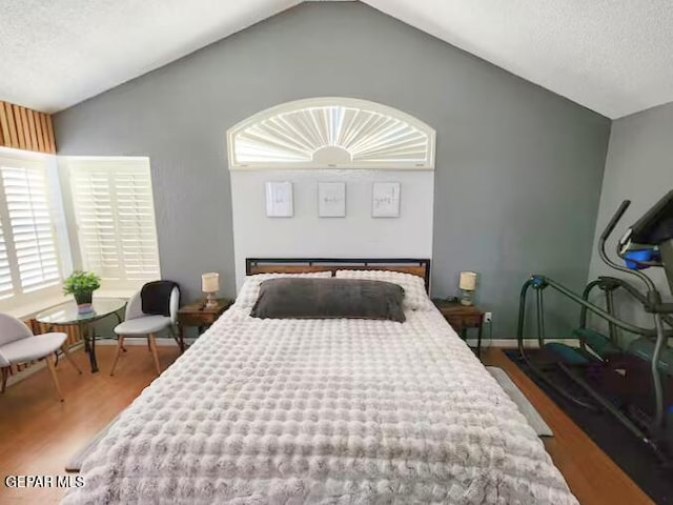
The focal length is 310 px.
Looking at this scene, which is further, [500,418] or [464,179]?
[464,179]

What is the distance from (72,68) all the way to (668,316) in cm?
455

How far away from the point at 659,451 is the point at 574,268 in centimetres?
168

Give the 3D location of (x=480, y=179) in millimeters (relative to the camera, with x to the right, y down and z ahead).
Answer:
(1347, -686, 2941)

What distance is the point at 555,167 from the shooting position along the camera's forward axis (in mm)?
2914

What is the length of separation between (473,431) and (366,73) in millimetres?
2819

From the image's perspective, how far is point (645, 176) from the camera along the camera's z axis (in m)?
2.52

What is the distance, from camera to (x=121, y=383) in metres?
2.63

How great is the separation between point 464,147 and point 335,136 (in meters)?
1.19

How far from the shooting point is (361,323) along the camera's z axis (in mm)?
2256

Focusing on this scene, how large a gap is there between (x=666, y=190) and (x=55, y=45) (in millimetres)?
4513

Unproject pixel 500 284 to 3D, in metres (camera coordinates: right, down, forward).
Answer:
(1.63, 0.32, 3.12)

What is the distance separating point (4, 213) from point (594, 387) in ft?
16.4

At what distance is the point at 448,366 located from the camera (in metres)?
1.61

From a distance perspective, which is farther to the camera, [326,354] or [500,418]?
[326,354]

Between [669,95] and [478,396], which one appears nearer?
[478,396]

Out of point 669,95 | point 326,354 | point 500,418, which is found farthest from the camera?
point 669,95

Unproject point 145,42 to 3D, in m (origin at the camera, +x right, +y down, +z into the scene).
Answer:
(-1.48, -1.63, 2.44)

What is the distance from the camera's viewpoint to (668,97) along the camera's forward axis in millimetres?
2256

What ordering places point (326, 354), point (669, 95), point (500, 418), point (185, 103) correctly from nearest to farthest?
point (500, 418)
point (326, 354)
point (669, 95)
point (185, 103)

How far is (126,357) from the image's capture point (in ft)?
10.1

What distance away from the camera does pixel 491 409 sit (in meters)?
1.29

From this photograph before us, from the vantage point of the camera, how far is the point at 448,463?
1.10m
